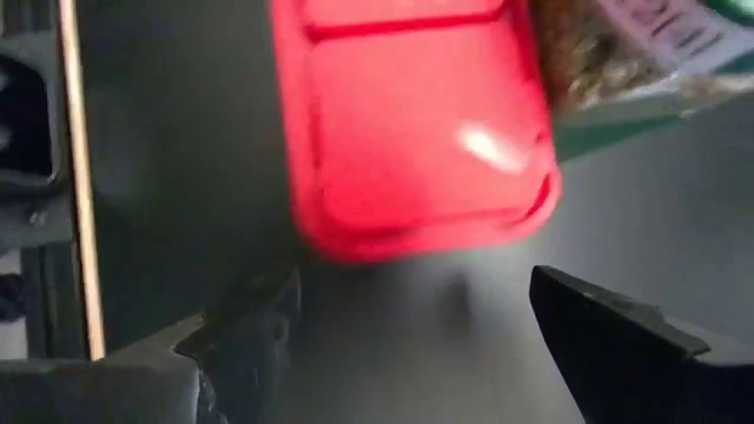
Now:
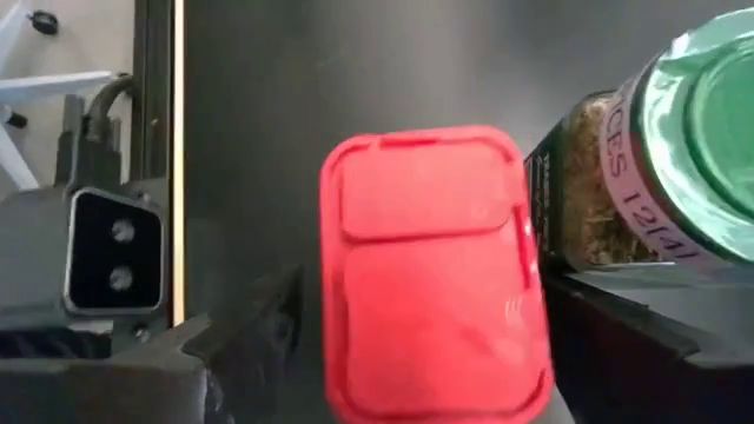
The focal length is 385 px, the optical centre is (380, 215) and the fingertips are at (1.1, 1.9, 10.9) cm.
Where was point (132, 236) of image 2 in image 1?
[5, 82]
